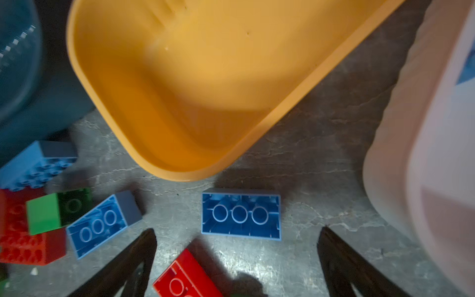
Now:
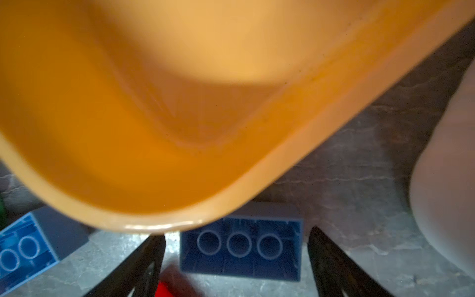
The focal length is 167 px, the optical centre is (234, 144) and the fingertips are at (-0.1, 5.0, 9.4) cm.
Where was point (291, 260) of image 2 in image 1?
[275, 225]
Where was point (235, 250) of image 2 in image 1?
[237, 218]
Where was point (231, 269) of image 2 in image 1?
[235, 232]
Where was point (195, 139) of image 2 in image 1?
[212, 147]
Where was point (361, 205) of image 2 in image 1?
[331, 192]
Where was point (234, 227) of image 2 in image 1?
[236, 202]
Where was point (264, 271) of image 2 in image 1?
[256, 233]
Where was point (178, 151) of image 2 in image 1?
[201, 155]
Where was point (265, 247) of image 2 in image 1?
[256, 216]
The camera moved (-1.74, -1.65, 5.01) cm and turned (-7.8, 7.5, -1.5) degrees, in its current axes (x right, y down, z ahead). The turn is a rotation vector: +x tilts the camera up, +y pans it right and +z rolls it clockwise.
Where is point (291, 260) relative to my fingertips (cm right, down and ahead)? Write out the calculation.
In image 1: (275, 225)
Lens distortion: small
Without the rotation = (275, 225) rotated by (7.8, -7.5, 1.5) degrees = (249, 198)
Disparity in y = 198 − 260 = -62 px
Pixels from centre = 198 − 144 = 54 px
Depth = (focal length × move down − pixels from centre × move ahead) ÷ disparity = (167 × (-1.65) − 54 × 5.01) ÷ (-62) = (-275.55 − 270.54) ÷ (-62) = -546.09 ÷ (-62) = 8.8 cm
Right of the camera ≈ 3.0 cm
Down from the camera ≈ 5.8 cm
Offset = (right, down, depth) − fingertips = (3.0, 5.8, 8.8) − (-0.1, 5.0, 9.4) = (3.1, 0.8, -0.6) cm
Between the fingers? maybe
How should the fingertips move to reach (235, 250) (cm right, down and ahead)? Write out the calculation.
In image 1: (237, 218)
Lens distortion: small
Without the rotation = (237, 218) rotated by (7.8, -7.5, 1.5) degrees = (214, 192)
Disparity in y = 192 − 250 = -58 px
Pixels from centre = 192 − 144 = 48 px
Depth = (focal length × move down − pixels from centre × move ahead) ÷ disparity = (167 × (-1.65) − 48 × 5.01) ÷ (-58) = (-275.55 − 240.48) ÷ (-58) = -516.03 ÷ (-58) = 8.9 cm
Right of the camera ≈ 0.0 cm
Down from the camera ≈ 5.3 cm
Offset = (right, down, depth) − fingertips = (0.0, 5.3, 8.9) − (-0.1, 5.0, 9.4) = (0.1, 0.3, -0.5) cm
Between the fingers? yes
